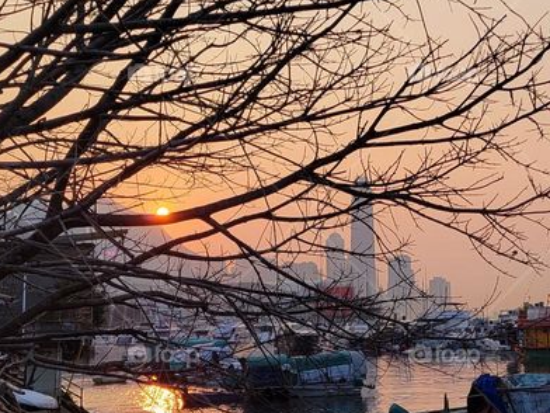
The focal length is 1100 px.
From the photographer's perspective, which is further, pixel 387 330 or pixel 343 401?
pixel 343 401

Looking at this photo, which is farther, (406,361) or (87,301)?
(87,301)

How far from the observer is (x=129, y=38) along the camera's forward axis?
222 inches

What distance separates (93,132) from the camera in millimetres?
6082

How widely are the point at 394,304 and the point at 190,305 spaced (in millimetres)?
1119

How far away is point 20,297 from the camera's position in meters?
8.92

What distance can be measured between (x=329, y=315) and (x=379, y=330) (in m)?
0.86

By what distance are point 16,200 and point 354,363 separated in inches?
2127

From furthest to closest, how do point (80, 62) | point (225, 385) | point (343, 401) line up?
point (343, 401)
point (225, 385)
point (80, 62)

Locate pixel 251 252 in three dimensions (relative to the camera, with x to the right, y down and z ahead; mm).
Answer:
(-117, 243, 5959)

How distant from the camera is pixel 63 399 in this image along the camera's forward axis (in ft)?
139

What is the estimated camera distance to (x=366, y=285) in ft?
21.7

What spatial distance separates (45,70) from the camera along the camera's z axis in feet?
20.0

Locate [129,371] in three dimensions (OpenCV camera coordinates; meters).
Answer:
(-0.87, 1.00, 6.90)

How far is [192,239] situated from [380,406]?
48.9 m

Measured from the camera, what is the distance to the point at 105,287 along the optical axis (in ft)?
25.7

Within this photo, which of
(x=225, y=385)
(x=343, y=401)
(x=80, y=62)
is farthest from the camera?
(x=343, y=401)

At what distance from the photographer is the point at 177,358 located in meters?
7.43

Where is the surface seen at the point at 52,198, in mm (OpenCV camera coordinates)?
(-1254, -49, 6474)

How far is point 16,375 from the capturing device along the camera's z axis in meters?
25.9

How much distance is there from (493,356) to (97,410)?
2147 inches

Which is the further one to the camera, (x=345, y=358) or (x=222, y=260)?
(x=345, y=358)

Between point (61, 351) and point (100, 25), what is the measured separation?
17.9ft
